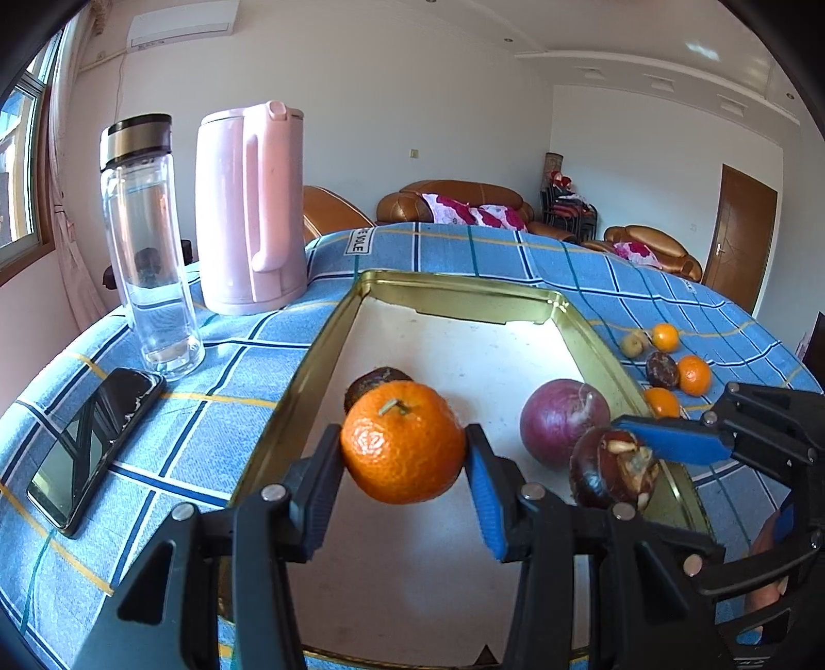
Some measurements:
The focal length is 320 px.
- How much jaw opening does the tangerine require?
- 40mm
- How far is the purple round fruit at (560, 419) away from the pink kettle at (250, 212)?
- 298mm
